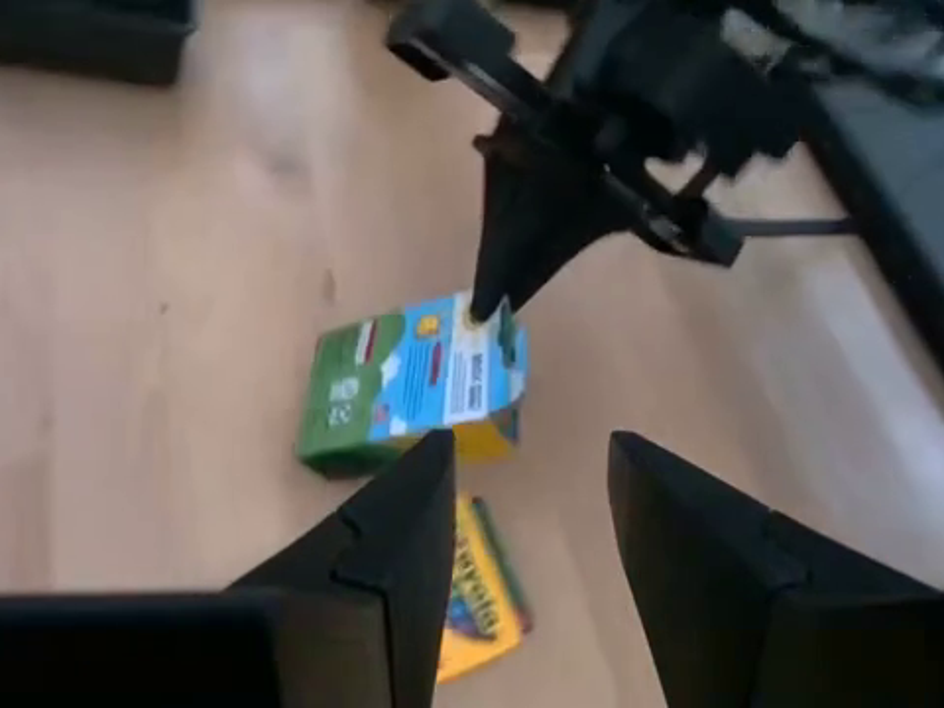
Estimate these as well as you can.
Give the distance from the end effector fingertips to the yellow-green crayon box @ (x=419, y=370). Give it in inches. A rough figure will do. Write numbers in words. -> Seven inches
